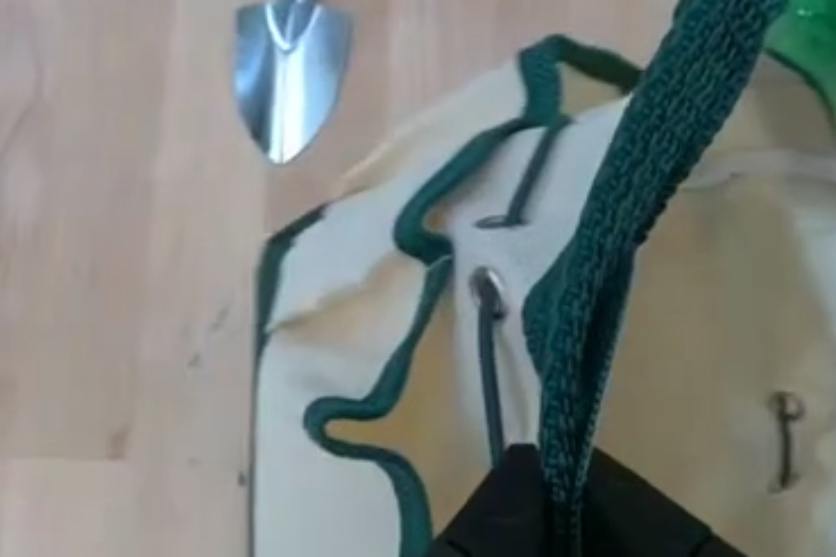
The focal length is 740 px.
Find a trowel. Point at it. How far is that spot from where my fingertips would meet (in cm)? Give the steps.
Where the fingertips would meet: at (540, 469), depth ~ 11.0 cm
Trowel: at (288, 64), depth ~ 30.7 cm
Ahead = object depth - fingertip depth = 30.7 - 11.0 = 19.7 cm
Right of the fingertips ~ -8.7 cm
Down from the fingertips ~ -13.5 cm
Total distance = sqrt(ahead**2 + right**2 + down**2) = sqrt(19.7**2 + (-8.7)**2 + (-13.5)**2) = 25.4 cm
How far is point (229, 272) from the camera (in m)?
0.293
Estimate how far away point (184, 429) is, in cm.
28.3
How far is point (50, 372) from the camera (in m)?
0.287
